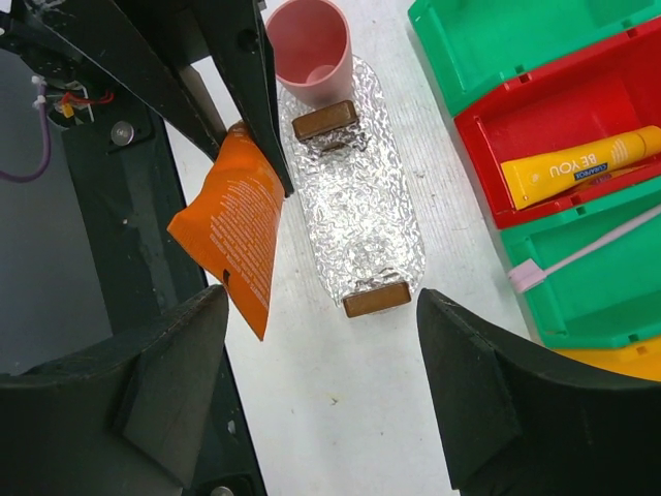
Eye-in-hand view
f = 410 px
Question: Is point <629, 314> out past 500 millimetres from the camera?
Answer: No.

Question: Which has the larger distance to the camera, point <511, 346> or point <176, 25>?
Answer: Point <176, 25>.

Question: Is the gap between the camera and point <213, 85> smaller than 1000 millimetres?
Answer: Yes.

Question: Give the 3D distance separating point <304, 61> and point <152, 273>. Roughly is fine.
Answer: 300 millimetres.

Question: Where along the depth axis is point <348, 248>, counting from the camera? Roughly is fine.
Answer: 446 millimetres.

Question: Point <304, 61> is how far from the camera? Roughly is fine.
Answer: 432 millimetres.

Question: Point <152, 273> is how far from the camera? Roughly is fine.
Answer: 487 millimetres.

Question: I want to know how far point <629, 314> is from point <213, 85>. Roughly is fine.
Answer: 490 millimetres.

